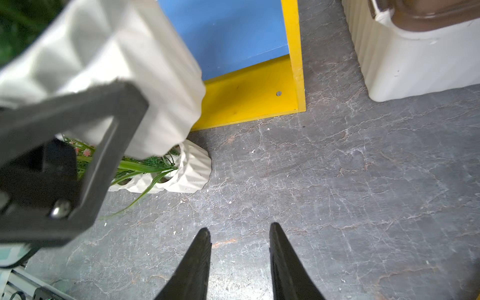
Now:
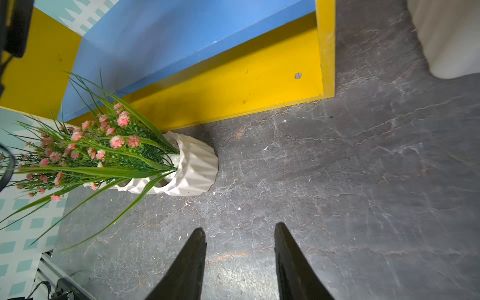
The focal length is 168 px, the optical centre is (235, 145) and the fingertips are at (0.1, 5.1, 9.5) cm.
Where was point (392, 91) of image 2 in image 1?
[346, 109]
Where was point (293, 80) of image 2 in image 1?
[275, 96]
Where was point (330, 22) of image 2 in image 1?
[298, 62]
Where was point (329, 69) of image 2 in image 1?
[300, 91]
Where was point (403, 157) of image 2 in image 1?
[353, 157]
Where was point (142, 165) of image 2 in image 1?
[151, 161]
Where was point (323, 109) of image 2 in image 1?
[298, 120]
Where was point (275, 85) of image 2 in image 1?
[260, 100]
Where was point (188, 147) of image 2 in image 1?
[188, 149]
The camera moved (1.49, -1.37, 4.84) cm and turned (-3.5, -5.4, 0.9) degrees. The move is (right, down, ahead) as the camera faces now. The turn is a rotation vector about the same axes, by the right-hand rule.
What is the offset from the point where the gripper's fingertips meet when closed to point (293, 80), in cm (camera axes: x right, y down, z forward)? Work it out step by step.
Same point in image 1: (275, 96)
Lens distortion: small
Corrected for the turn = (275, 96) rotated by (3.5, 5.4, -0.9) degrees = (292, 82)
Shift in y = 82 - 80 = 2 px, too small to triangulate
Depth by eye ≈ 24.7 cm
Right of the camera ≈ 8.5 cm
Down from the camera ≈ -8.9 cm
Offset = (right, down, depth) - fingertips = (8.5, -8.9, 24.7) - (0.1, 5.1, 9.5) = (8.4, -14.0, 15.2) cm
Between the fingers? no
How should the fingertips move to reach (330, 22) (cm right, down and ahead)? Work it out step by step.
Same point in image 1: (298, 62)
Lens distortion: small
Corrected for the turn = (298, 62) rotated by (3.5, 5.4, -0.9) degrees = (318, 44)
Shift in y = 44 - 22 = 22 px
Pixels from centre = 44 - 145 = -101 px
Depth = (focal length · move down - pixels from centre · move ahead) / shift = (168 · (-1.37) - (-101) · 4.84) / 22 = (-230.16 - (-488.84)) / 22 = 258.68 / 22 = 11.8 cm
Right of the camera ≈ 6.6 cm
Down from the camera ≈ -8.0 cm
Offset = (right, down, depth) - fingertips = (6.6, -8.0, 11.8) - (0.1, 5.1, 9.5) = (6.5, -13.1, 2.3) cm
Between the fingers? no
